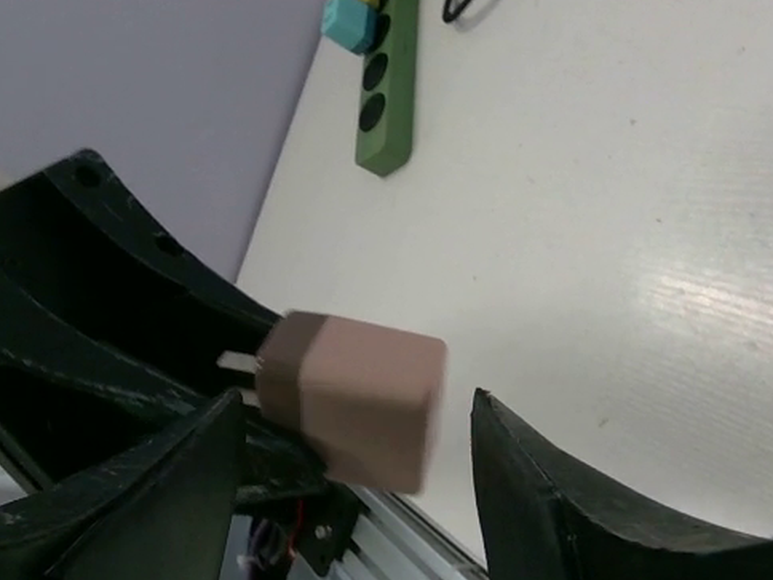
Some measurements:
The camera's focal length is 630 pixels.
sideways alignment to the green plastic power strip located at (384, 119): Right 8 millimeters
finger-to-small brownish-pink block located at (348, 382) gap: 7 millimeters
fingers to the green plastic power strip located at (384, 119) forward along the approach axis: 405 millimeters
